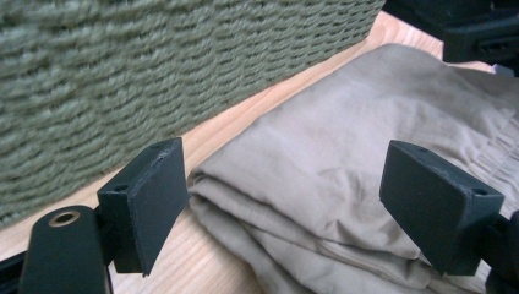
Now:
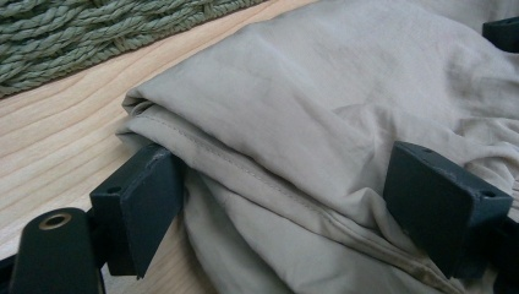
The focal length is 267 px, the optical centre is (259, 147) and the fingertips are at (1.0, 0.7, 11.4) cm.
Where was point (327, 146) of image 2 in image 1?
[315, 195]
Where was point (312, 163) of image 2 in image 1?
[307, 205]
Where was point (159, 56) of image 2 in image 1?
[200, 136]
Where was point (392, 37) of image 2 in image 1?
[352, 119]
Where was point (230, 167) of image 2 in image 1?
[259, 214]
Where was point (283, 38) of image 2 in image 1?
[282, 126]
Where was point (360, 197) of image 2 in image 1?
[336, 226]
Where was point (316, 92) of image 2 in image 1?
[306, 161]
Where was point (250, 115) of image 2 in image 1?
[267, 181]
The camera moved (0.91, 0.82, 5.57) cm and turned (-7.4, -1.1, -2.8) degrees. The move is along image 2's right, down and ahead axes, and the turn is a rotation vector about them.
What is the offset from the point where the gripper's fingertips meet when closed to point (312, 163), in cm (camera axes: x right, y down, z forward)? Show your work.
Match in image 1: (307, 205)
Lens distortion: small
Without the rotation = (307, 205) rotated by (7.4, 1.1, 2.8) degrees = (309, 172)
Shift in y = 172 - 163 = 9 px, too small to triangulate
Depth by eye: about 9.0 cm
Right of the camera = (x - centre x) * depth / focal length = (312 - 259) * 9.0 / 267 = 1.8 cm
Down from the camera = (y - centre y) * depth / focal length = (163 - 147) * 9.0 / 267 = 0.5 cm
From the fingertips = (right, down, depth) - fingertips = (1.8, 0.5, 9.0) - (1.0, 0.7, 11.4) = (0.8, -0.2, -2.4) cm
Between the fingers? yes
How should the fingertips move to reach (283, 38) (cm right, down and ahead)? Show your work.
Match in image 1: (282, 126)
Lens distortion: small
Without the rotation = (282, 126) rotated by (7.4, 1.1, 2.8) degrees = (290, 92)
Shift in y = 92 - 38 = 54 px
Pixels from centre = 92 - 147 = -55 px
Depth = (focal length * move down - pixels from centre * move ahead) / shift = (267 * 0.82 - (-55) * 5.57) / 54 = (218.94 - (-306.35)) / 54 = 525.29 / 54 = 9.7 cm
Right of the camera = (x - centre x) * depth / focal length = (283 - 259) * 9.7 / 267 = 0.9 cm
Down from the camera = (y - centre y) * depth / focal length = (38 - 147) * 9.7 / 267 = -4.0 cm
From the fingertips = (right, down, depth) - fingertips = (0.9, -4.0, 9.7) - (1.0, 0.7, 11.4) = (-0.1, -4.7, -1.7) cm
Between the fingers? no
